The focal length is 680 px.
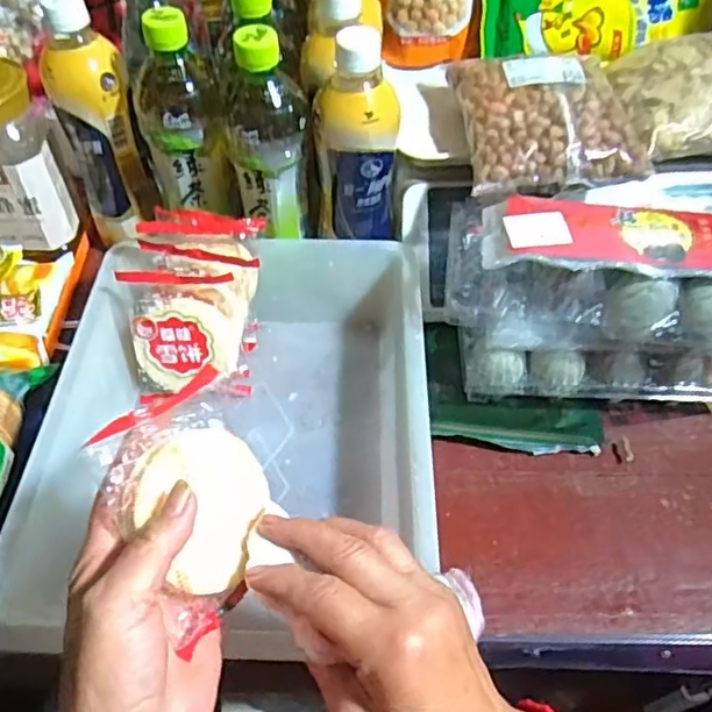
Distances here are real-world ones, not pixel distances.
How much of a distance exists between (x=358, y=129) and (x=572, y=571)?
34.1 cm

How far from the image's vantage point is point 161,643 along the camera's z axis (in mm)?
259

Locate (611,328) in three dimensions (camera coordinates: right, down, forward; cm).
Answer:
(17.5, -1.8, 47.3)

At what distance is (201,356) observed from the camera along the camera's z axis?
512 mm

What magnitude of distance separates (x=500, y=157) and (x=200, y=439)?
1.099 feet

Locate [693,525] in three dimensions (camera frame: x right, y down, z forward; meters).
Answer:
(0.240, 0.121, 0.482)

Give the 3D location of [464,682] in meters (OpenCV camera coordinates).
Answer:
(0.043, 0.128, 0.260)

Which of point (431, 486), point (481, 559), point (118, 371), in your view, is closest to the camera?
point (431, 486)

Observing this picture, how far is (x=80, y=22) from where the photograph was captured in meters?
0.515

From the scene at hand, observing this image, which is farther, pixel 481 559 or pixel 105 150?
pixel 105 150

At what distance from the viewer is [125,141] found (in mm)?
575

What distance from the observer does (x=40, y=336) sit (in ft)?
1.769

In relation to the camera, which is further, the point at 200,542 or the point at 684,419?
the point at 684,419

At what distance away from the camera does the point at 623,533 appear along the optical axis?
18.78 inches

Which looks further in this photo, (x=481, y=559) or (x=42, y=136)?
(x=42, y=136)

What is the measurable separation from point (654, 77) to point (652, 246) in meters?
0.220

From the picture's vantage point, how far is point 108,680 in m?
0.239

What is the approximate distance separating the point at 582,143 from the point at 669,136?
0.284 feet

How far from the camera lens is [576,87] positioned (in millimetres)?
544

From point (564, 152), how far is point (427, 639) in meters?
0.387

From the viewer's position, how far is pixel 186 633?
0.943 feet

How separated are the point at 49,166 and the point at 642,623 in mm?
572

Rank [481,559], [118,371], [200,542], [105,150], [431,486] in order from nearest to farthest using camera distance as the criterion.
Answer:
[200,542], [431,486], [481,559], [118,371], [105,150]
